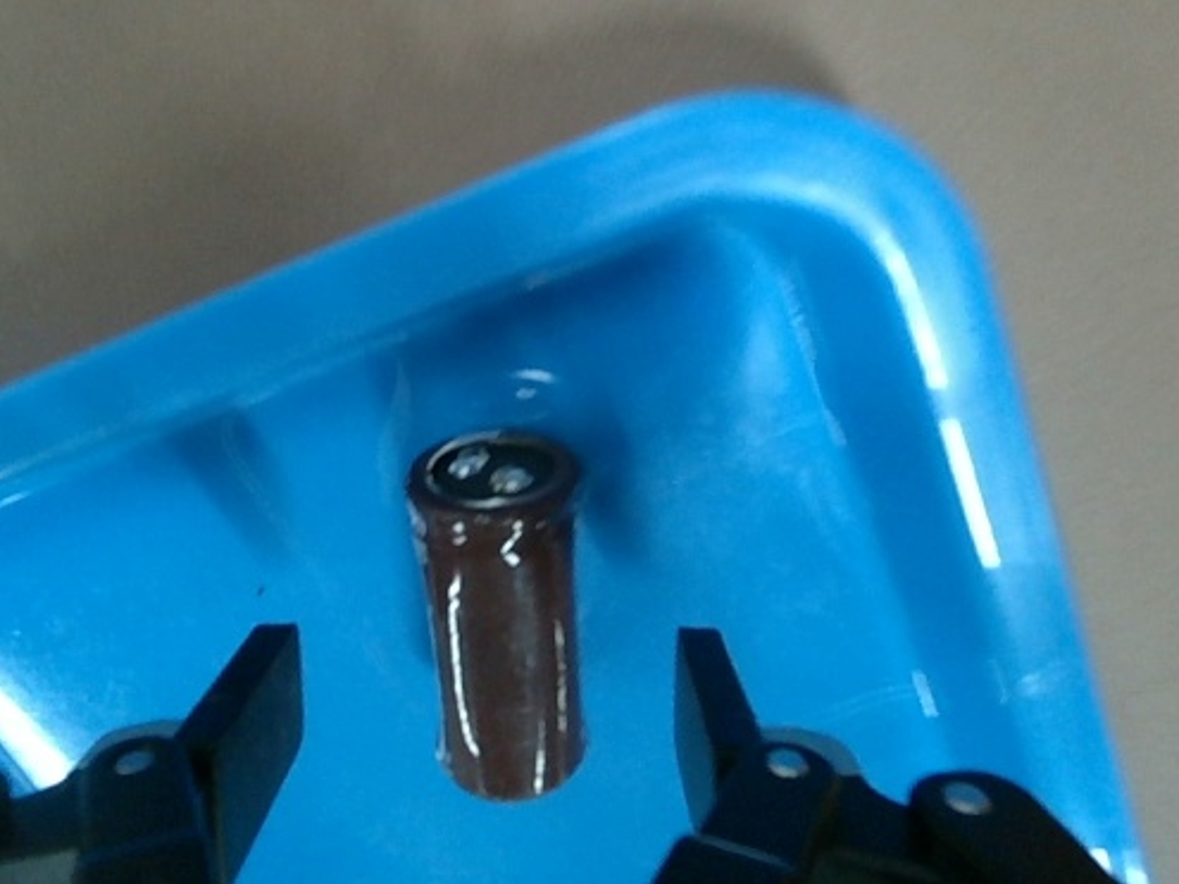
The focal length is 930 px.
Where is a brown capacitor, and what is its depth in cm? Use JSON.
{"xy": [501, 639], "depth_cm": 15.4}
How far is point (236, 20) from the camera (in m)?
0.15
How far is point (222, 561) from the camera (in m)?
0.18
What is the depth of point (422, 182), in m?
0.15
